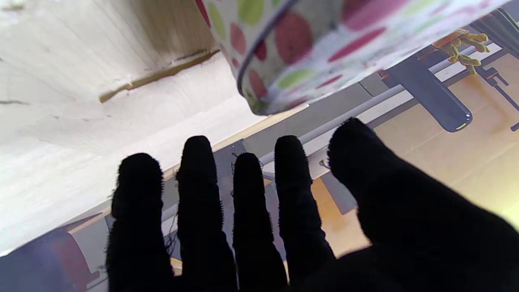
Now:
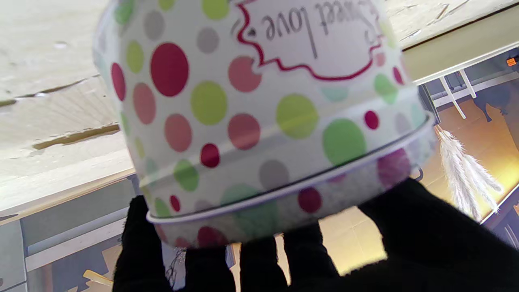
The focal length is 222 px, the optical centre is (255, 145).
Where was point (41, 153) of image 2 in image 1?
[111, 112]
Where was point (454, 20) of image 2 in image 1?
out of view
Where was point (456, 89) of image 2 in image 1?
out of view
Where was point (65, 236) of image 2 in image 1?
hidden
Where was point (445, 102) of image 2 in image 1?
out of view
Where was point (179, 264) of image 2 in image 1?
hidden
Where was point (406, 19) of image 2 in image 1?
out of view
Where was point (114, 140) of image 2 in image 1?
[175, 101]
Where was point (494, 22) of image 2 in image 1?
out of view
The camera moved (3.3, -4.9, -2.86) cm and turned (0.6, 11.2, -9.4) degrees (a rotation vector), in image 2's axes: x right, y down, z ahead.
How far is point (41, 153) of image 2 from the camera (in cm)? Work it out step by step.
Match in image 1: (111, 112)
Lens distortion: small
With the camera's turn undone = (111, 112) rotated by (-0.6, -11.2, 9.4) degrees = (49, 78)
Shift in y = 78 - 153 = -75 px
Pixels from centre = 78 - 145 = -67 px
Depth = (focal length * move down - pixels from centre * move ahead) / shift = (222 * (-4.9) - (-67) * (-2.86)) / (-75) = (-1087.8 - 191.62) / (-75) = -1279.42 / (-75) = 17.1 cm
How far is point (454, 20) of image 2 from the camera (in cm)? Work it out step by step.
Match in image 1: out of view, so can't triangulate
Depth by eye ≈ 22.2 cm
